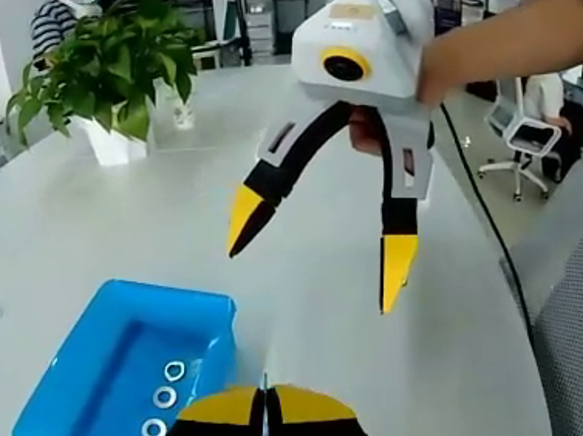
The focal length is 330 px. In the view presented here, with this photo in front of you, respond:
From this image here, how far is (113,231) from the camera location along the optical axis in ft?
1.298

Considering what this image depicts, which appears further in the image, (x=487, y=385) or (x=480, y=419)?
(x=487, y=385)

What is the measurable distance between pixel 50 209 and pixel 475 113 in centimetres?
431.8

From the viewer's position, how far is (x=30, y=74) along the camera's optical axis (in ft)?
1.404

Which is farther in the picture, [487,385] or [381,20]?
[487,385]

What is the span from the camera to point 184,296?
0.768 feet

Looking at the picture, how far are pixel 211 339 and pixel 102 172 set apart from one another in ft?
1.561

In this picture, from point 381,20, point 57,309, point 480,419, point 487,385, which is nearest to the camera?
point 381,20

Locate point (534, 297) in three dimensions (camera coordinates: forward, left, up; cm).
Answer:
(27.0, -26.2, -7.8)

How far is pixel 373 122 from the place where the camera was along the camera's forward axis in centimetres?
21.8

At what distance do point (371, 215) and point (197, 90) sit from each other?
38.97 inches

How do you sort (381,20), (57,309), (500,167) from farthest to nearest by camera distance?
(500,167) → (57,309) → (381,20)

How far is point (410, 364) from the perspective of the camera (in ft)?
0.762

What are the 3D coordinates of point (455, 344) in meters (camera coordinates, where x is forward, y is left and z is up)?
(0.243, -0.144, -0.106)

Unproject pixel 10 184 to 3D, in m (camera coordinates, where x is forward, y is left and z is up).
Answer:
(0.583, 0.689, 0.097)

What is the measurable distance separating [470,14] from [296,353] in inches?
255.76

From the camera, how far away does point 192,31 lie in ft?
1.717

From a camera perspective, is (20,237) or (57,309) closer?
(57,309)

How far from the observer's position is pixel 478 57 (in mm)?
210

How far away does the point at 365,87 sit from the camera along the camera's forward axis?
0.177 meters

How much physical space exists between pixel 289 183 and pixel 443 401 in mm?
201

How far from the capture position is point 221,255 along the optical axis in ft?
1.147

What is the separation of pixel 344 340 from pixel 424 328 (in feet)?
0.245
